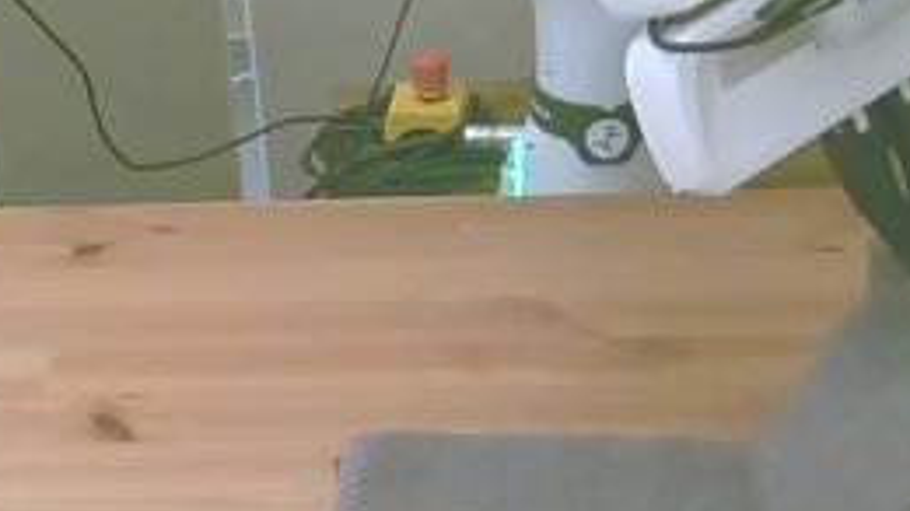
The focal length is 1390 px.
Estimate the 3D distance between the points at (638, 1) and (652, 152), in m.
0.070
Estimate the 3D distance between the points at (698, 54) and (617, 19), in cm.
4.3
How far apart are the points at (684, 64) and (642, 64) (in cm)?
2.4
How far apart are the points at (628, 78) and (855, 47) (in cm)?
9.9
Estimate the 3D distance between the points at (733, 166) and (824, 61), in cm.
6.1
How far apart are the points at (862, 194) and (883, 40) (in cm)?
7.2
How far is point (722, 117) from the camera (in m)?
0.587
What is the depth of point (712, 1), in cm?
56.2
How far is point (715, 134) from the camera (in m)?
0.587
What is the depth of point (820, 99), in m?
0.599
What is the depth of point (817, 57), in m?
0.596
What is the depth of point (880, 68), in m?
0.605
